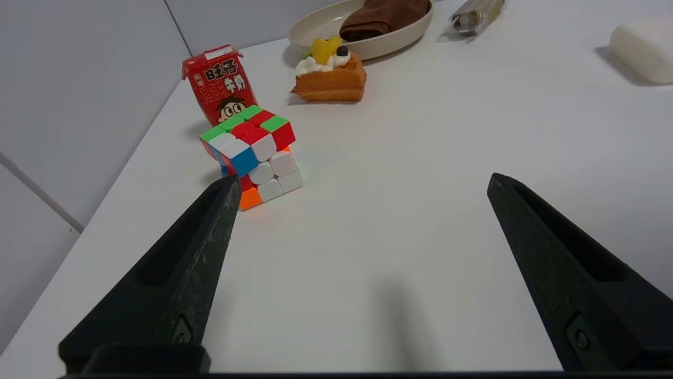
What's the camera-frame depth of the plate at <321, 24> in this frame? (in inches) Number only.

22.4

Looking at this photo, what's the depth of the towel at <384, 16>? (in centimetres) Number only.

45.4

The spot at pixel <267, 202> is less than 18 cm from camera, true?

No.

